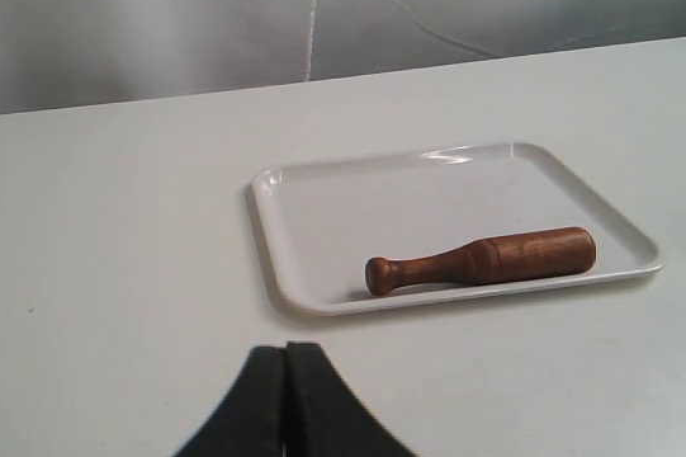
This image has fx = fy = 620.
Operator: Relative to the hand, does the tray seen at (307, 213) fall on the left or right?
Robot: The tray? right.
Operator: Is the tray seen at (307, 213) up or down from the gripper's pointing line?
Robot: Go down.
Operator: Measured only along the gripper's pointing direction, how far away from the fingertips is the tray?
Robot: 35.1cm ahead.
